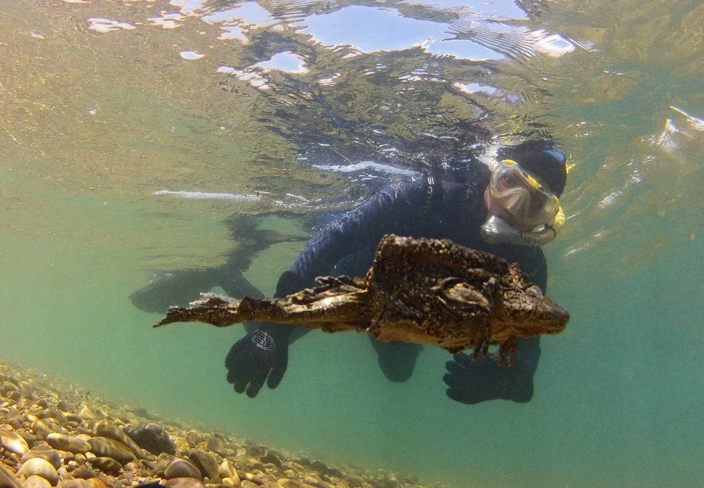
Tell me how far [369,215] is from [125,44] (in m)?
5.28

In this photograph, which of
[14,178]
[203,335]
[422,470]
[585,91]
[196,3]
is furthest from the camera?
[203,335]

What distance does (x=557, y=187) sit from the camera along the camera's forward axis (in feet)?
26.5

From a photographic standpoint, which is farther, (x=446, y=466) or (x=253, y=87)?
(x=446, y=466)

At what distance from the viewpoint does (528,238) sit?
524 centimetres

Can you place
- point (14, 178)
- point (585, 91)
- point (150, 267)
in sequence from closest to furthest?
point (585, 91) → point (14, 178) → point (150, 267)

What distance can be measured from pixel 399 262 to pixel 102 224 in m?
20.7

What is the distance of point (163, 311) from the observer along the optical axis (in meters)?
18.6

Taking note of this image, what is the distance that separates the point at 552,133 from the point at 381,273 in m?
8.62

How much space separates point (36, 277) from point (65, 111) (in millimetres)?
33961

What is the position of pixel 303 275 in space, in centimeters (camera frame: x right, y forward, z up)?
(-69, 564, -44)

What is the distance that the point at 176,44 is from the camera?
691cm

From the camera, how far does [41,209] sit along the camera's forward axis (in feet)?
57.8

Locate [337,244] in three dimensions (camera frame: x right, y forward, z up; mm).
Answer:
(-219, 6066, -9)

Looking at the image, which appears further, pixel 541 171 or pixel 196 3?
pixel 541 171

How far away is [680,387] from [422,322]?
297 ft

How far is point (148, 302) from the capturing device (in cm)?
1617

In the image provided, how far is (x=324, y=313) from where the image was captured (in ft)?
5.33

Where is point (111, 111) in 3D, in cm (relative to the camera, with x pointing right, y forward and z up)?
(-556, 920, 306)

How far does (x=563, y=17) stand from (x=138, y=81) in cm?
780

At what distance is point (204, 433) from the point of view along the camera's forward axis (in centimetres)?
760

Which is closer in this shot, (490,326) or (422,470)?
(490,326)

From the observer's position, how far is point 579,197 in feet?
40.4
